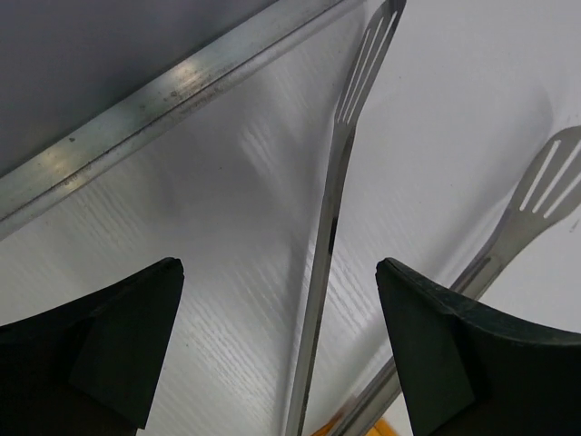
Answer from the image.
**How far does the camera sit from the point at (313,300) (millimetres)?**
Around 198mm.

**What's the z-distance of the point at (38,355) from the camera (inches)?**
Around 2.6in.

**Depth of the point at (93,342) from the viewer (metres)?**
Around 0.084m.

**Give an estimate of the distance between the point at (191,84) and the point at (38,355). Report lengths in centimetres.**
Around 12.7cm.

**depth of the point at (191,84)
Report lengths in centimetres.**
Around 15.9cm.

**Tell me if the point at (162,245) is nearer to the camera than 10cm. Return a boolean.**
False

